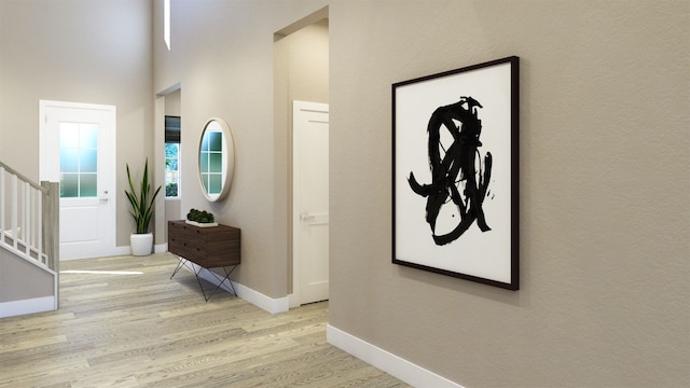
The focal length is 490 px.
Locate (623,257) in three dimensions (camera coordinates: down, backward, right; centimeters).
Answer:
(23, -180, 102)

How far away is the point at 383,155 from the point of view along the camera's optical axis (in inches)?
113

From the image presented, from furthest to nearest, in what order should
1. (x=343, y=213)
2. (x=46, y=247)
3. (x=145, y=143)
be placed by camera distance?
(x=145, y=143)
(x=46, y=247)
(x=343, y=213)

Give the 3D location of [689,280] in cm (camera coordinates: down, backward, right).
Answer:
(29, -165, 115)

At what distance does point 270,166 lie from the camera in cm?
408

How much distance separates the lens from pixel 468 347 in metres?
2.38

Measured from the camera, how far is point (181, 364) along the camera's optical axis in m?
2.97

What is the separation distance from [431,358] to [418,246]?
592 millimetres

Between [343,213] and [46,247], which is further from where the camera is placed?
[46,247]

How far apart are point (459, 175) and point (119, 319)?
297 cm

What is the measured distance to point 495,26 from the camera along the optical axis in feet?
7.35

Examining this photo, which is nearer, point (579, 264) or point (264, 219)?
point (579, 264)

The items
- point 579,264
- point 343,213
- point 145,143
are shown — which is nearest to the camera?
point 579,264

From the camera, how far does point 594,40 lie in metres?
1.88

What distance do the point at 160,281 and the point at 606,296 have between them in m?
4.48

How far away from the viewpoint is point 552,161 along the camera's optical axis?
2023 millimetres

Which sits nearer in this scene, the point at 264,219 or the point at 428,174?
the point at 428,174

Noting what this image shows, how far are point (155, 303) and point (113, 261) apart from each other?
7.90ft

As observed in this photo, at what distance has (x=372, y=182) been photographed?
296 cm

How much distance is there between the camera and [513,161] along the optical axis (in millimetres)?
2135

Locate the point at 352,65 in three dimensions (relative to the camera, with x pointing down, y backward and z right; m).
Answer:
(-0.82, -3.11, 0.04)

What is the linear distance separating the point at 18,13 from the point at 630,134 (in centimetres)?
688

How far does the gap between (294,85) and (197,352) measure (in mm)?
2251
